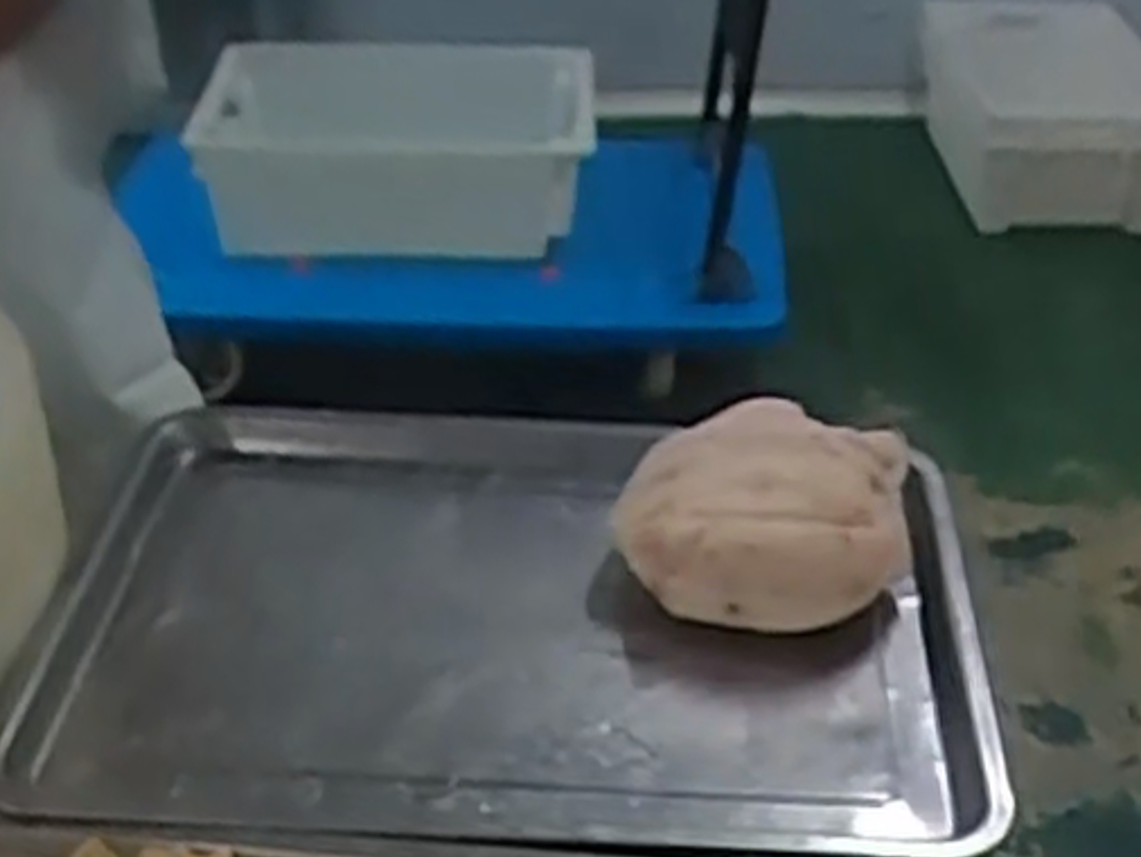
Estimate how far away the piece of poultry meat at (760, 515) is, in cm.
93.9
